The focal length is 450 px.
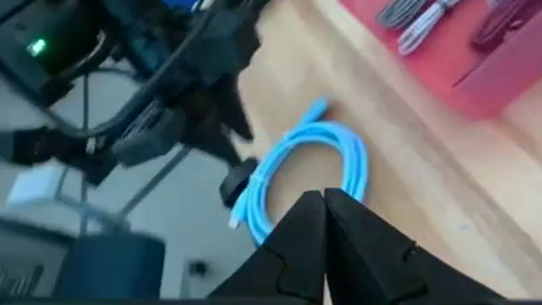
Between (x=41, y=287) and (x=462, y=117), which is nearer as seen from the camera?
(x=462, y=117)

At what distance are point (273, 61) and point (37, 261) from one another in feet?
3.54

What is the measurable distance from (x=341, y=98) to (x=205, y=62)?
0.546ft

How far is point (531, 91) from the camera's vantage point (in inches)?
12.68

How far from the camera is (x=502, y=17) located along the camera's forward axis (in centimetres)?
34.3

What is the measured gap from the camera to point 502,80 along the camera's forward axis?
303 mm

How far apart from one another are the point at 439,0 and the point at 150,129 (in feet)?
0.92

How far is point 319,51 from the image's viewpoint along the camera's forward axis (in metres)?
0.50

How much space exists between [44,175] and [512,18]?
105.8 cm

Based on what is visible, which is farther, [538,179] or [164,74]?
[164,74]

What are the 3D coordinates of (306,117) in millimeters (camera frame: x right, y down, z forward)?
(37, -37, 461)

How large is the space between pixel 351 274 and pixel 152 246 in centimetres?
110.2

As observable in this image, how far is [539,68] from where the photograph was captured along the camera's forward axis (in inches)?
12.23

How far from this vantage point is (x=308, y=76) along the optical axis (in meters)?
0.50

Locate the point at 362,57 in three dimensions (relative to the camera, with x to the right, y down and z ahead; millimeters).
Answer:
(95, -100, 456)

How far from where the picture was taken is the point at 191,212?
6.464 ft

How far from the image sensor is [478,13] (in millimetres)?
377

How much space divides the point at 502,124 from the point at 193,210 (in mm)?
1749

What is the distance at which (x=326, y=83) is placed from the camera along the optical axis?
18.76 inches

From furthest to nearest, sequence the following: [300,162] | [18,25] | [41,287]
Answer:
[41,287] > [300,162] > [18,25]

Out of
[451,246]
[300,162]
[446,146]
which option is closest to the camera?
[451,246]

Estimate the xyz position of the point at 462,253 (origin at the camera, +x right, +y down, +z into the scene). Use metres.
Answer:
(0.135, 0.071, 0.313)
